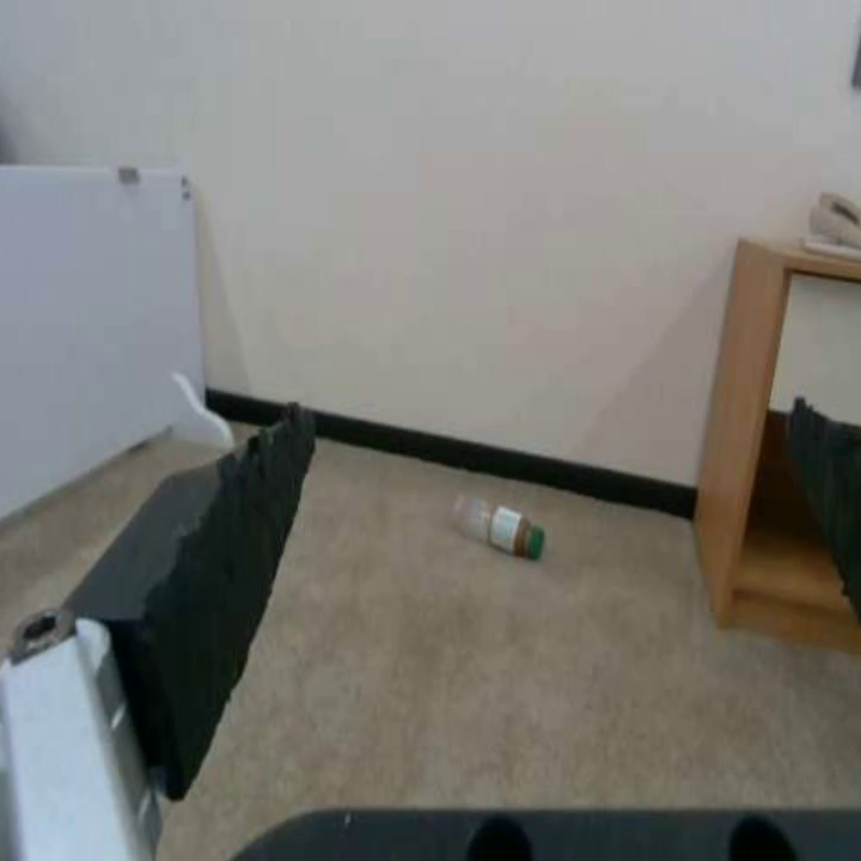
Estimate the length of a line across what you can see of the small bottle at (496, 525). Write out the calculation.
True span: about 18.0 cm
Edges: (454, 507), (543, 545)
Span in the image = sqrt((543 - 454)^2 + (545 - 507)^2) = 97 px
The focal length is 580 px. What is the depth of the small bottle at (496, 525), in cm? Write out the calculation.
Distance = focal length * true span / span in the image = 580 * 18.0 / 97 = 107.6 cm
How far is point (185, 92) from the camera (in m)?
1.157
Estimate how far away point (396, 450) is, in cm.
128.3
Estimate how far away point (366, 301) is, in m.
1.211
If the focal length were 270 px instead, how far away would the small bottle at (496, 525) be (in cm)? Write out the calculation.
Distance = focal length * true span / span in the image = 270 * 18.0 / 97 = 50.1 cm
